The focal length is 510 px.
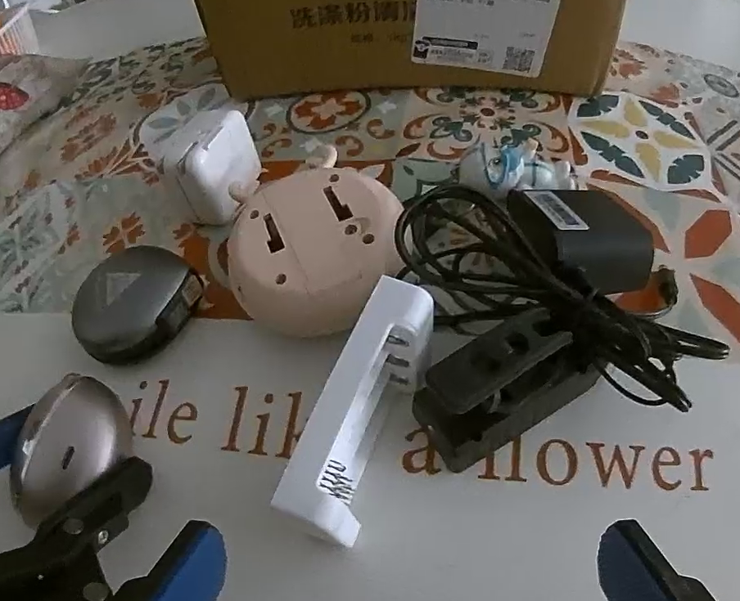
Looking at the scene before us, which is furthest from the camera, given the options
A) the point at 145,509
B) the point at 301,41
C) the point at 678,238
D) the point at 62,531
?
the point at 301,41

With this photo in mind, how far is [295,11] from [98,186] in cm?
15.8

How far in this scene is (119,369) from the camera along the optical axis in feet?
0.663

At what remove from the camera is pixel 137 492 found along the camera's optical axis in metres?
0.158

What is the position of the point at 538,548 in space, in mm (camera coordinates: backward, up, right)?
(-143, -79, 55)

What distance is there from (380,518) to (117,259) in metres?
0.153

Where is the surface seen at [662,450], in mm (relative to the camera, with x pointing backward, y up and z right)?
(-155, -52, 106)

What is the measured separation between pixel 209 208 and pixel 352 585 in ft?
0.569

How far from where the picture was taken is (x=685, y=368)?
0.172m

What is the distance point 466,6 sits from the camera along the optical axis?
240 mm

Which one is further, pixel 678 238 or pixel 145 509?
pixel 678 238

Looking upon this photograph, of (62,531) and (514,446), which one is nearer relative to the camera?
(62,531)

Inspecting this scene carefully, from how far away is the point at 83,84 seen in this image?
1.284 feet

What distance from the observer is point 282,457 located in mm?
172

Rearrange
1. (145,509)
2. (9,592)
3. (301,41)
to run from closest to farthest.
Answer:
(9,592) < (145,509) < (301,41)

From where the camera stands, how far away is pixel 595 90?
0.891 ft

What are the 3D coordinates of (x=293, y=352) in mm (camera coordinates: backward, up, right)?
(-195, -20, -30)

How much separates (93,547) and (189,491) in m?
0.048

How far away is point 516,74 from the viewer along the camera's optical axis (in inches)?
10.80

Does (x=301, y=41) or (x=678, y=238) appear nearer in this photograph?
(x=678, y=238)

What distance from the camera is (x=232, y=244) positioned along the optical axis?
0.616 feet

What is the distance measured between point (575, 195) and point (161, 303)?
0.560ft

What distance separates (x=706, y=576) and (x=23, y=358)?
318 mm
